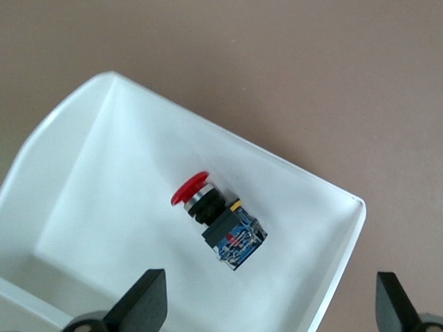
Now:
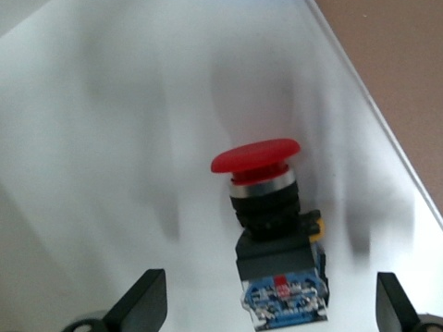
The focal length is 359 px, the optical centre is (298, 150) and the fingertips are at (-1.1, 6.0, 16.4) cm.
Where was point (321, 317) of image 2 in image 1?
[258, 244]
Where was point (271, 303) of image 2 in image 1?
[231, 251]
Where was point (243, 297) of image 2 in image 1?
[218, 256]
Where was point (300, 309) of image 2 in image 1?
[246, 245]
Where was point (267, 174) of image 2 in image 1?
[196, 191]
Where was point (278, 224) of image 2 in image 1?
[213, 211]
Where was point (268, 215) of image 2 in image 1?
[205, 209]
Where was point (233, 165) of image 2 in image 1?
[179, 196]
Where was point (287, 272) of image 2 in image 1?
[230, 231]
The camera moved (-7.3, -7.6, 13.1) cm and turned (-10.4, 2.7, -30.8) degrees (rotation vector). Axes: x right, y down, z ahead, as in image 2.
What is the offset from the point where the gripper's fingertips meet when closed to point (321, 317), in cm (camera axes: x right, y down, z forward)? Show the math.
Match in image 1: (258, 244)
Lens distortion: small
Corrected for the turn = (258, 244) rotated by (10.4, -2.7, 30.8) degrees = (218, 143)
Parallax in y = 143 - 317 = -174 px
Pixels from centre = 143 - 150 = -7 px
Depth = (focal length * move down - pixels from centre * move ahead) / parallax = (359 * (-7.6) - (-7) * 13.1) / (-174) = (-2728.4 - (-91.7)) / (-174) = -2636.7 / (-174) = 15.2 cm
Right of the camera = (x - centre x) * depth / focal length = (321 - 298) * 15.2 / 359 = 1.0 cm
Down from the camera = (y - centre y) * depth / focal length = (317 - 150) * 15.2 / 359 = 7.1 cm
Offset = (right, down, depth) - fingertips = (1.0, 7.1, 15.2) - (-1.1, 6.0, 16.4) = (2.1, 1.1, -1.2) cm
Would closing now pinch that exact spot? maybe
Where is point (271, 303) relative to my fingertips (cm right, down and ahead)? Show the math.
Match in image 1: (231, 251)
Lens distortion: small
Corrected for the turn = (231, 251) rotated by (10.4, -2.7, 30.8) degrees = (191, 135)
Parallax in y = 135 - 303 = -168 px
Pixels from centre = 135 - 150 = -15 px
Depth = (focal length * move down - pixels from centre * move ahead) / parallax = (359 * (-7.6) - (-15) * 13.1) / (-168) = (-2728.4 - (-196.5)) / (-168) = -2531.9 / (-168) = 15.1 cm
Right of the camera = (x - centre x) * depth / focal length = (271 - 298) * 15.1 / 359 = -1.1 cm
Down from the camera = (y - centre y) * depth / focal length = (303 - 150) * 15.1 / 359 = 6.4 cm
Offset = (right, down, depth) - fingertips = (-1.1, 6.4, 15.1) - (-1.1, 6.0, 16.4) = (0.0, 0.4, -1.3) cm
Would closing now pinch that exact spot? yes
